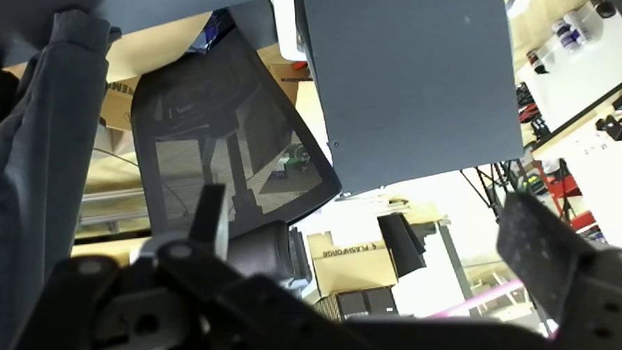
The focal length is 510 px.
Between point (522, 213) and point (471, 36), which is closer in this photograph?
point (522, 213)

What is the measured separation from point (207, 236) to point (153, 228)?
3.979ft

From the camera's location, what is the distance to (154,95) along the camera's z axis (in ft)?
4.31

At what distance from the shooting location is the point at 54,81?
0.67 metres

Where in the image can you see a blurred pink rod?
(477,299)

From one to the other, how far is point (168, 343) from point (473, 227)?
5.20m

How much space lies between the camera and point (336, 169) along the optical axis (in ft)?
3.73

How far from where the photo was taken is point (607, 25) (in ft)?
7.54

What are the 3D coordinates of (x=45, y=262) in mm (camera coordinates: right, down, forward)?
(-333, 110, 617)

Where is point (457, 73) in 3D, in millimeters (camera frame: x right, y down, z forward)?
(315, -220, 1116)

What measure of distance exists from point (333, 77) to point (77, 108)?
577 mm

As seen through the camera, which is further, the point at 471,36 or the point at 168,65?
the point at 168,65

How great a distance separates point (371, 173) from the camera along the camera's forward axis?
3.750 feet

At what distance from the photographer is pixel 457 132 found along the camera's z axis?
1.14 metres

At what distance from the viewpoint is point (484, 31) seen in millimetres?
1099

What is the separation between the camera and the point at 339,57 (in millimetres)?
1101

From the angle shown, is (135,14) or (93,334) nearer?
(93,334)

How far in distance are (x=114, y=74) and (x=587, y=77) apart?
2152 mm
